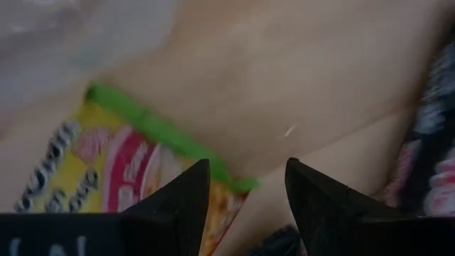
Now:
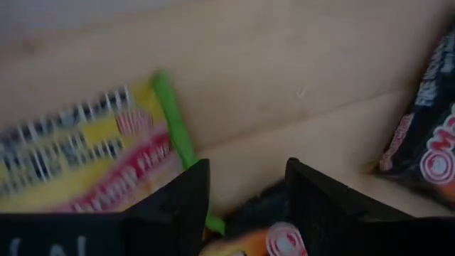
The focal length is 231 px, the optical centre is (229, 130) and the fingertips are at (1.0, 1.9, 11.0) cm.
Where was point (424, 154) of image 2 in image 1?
[430, 191]
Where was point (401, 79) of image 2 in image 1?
[396, 101]
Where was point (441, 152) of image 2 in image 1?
[448, 189]
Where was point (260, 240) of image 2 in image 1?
out of view
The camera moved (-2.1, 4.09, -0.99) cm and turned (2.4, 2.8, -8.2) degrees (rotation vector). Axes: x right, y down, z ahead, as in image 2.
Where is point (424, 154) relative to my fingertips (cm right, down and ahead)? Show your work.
In image 1: (430, 191)
Lens distortion: small
Corrected for the turn = (430, 191) rotated by (-2.4, -2.8, 8.2) degrees = (403, 226)
Disparity in y = 226 - 154 = 72 px
Pixels from centre = 226 - 130 = 96 px
Depth = (focal length · move down - pixels from centre · move ahead) / disparity = (231 · 4.09 - 96 · (-0.99)) / 72 = (944.79 - (-95.04)) / 72 = 1039.83 / 72 = 14.4 cm
Right of the camera ≈ 12.4 cm
Down from the camera ≈ 1.5 cm
From the fingertips = (right, down, depth) - fingertips = (12.4, 1.5, 14.4) - (1.0, 1.9, 11.0) = (11.4, -0.4, 3.4) cm
Between the fingers? no
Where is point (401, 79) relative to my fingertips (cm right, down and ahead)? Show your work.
In image 1: (396, 101)
Lens distortion: small
Corrected for the turn = (396, 101) rotated by (-2.4, -2.8, 8.2) degrees = (381, 134)
Disparity in y = 134 - 79 = 55 px
Pixels from centre = 134 - 130 = 4 px
Depth = (focal length · move down - pixels from centre · move ahead) / disparity = (231 · 4.09 - 4 · (-0.99)) / 55 = (944.79 - (-3.96)) / 55 = 948.75 / 55 = 17.2 cm
Right of the camera ≈ 13.0 cm
Down from the camera ≈ -3.9 cm
From the fingertips = (right, down, depth) - fingertips = (13.0, -3.9, 17.2) - (1.0, 1.9, 11.0) = (12.0, -5.8, 6.2) cm
Between the fingers? no
